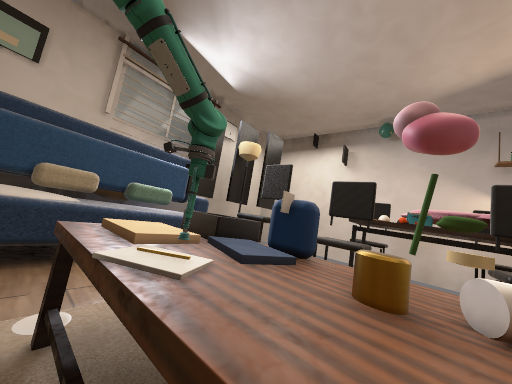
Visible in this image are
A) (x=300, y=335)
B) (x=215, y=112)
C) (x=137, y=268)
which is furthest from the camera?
(x=215, y=112)

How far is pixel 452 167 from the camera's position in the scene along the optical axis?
3.225m

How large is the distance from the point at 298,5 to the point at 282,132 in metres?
3.004

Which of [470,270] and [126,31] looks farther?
[470,270]

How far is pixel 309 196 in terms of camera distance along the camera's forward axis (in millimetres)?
4635

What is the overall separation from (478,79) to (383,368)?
387.5 cm

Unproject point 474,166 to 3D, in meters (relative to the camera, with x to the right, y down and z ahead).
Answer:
(3.347, -0.391, 3.073)

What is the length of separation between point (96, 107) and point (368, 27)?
3.344m

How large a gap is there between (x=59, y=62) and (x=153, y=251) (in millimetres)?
3153

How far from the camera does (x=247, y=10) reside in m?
2.148

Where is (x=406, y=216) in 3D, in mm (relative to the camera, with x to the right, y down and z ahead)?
(1748, 285, 2330)

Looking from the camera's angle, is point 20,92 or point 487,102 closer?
point 20,92

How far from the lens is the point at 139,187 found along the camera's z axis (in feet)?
7.919

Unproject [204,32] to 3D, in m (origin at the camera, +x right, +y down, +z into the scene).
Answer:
(-0.643, -1.991, 2.505)

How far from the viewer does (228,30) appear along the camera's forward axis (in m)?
2.422

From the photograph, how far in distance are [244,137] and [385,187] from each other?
2774mm

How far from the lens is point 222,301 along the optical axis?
13.07 inches

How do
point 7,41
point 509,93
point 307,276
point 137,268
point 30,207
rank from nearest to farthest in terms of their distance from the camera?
point 137,268 < point 307,276 < point 30,207 < point 7,41 < point 509,93

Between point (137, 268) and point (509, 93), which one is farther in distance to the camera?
point (509, 93)

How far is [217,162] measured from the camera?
3443 millimetres

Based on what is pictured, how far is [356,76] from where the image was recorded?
280.9cm

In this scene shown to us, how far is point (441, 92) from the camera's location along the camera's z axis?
2.846 meters

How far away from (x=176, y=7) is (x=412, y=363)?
3214 millimetres
